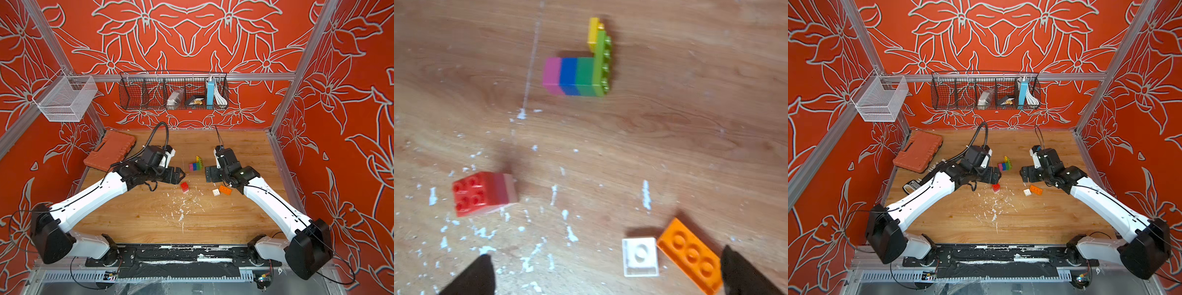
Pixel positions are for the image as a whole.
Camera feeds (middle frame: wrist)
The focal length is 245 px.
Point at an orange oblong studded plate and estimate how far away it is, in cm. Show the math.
Location: (690, 255)
Opposite edges: (681, 270), (706, 245)
Apparent size = √((706 − 681)² + (270 − 245)²) = 35 px
Physical size ≈ 3.2 cm
Depth = focal length × physical size / apparent size = 245 × 3.2 / 35 = 22.4 cm
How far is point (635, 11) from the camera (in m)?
0.315
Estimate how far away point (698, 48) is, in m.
0.291
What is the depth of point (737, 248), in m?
0.239
